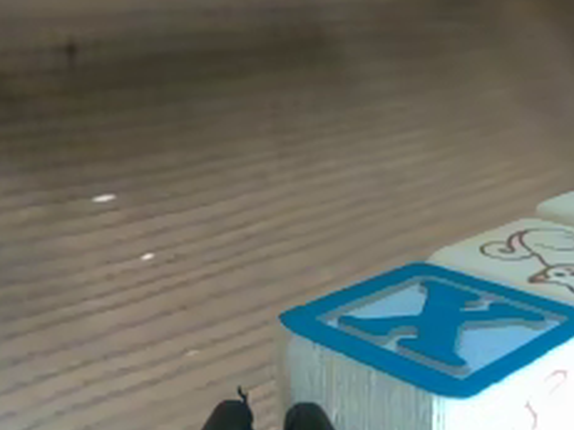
[request] How far from the camera would you say the spot at <406, 381> is?
[reply] Approximately 8.6 centimeters
[request] Which lies at a shorter distance from the camera: the spot at <431, 411> or the spot at <165, 105>?
[reply] The spot at <431, 411>
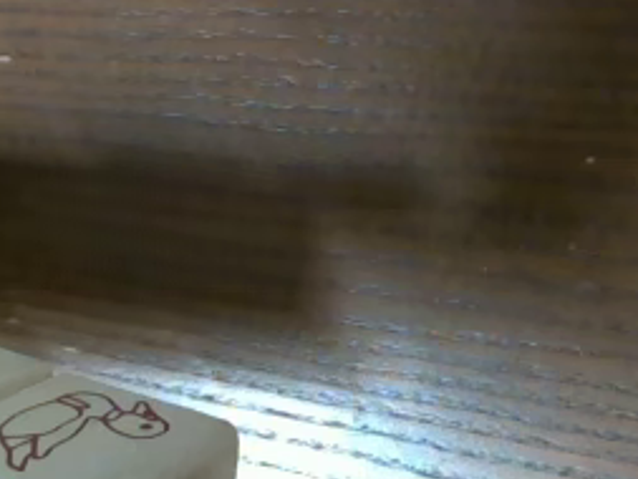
[request] How far from the camera would you say the spot at <122, 439> is?
[reply] Approximately 9.3 centimeters
